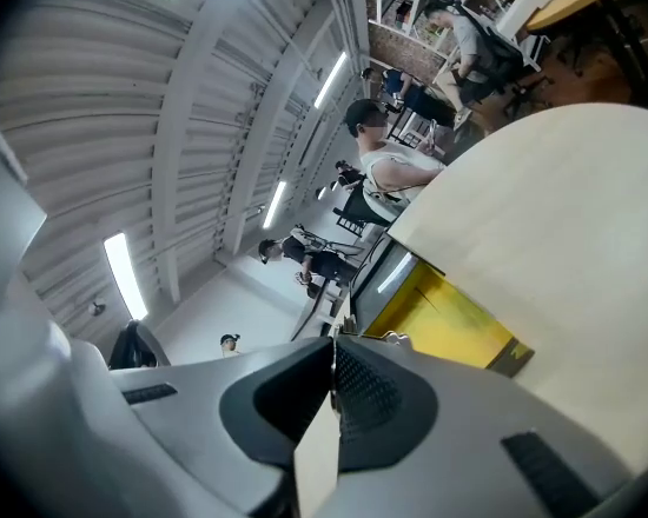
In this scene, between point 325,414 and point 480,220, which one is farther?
point 325,414

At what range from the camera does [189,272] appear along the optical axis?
305.5 cm

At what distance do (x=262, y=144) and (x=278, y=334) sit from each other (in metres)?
3.421

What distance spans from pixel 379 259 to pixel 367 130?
0.719 m

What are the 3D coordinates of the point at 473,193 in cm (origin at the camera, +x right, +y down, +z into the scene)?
(31.3, -13.7, 29.0)

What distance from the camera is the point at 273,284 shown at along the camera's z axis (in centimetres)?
391.8

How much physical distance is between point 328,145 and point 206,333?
212.02 inches

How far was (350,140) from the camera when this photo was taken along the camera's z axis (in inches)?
177.95

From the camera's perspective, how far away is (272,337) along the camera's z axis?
3294 mm

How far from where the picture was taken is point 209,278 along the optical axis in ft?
10.902

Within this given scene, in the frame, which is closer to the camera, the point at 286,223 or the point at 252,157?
the point at 252,157

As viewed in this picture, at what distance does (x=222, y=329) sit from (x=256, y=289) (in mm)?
1176

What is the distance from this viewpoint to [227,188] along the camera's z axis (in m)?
2.812

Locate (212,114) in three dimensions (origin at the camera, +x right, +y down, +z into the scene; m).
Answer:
(-1.349, -1.656, 1.572)

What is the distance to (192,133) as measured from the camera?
1520 millimetres

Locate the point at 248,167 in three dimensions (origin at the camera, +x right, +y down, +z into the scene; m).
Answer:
(-1.295, -1.504, 2.690)

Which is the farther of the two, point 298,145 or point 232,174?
point 298,145

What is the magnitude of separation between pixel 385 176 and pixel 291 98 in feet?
10.913

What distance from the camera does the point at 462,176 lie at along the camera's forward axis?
0.351 metres

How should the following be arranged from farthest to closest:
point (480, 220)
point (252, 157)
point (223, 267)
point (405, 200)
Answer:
point (223, 267), point (252, 157), point (405, 200), point (480, 220)

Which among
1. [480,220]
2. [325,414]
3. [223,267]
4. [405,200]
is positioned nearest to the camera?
[480,220]

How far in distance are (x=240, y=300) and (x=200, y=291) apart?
80.1 cm

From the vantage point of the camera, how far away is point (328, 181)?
538.2cm
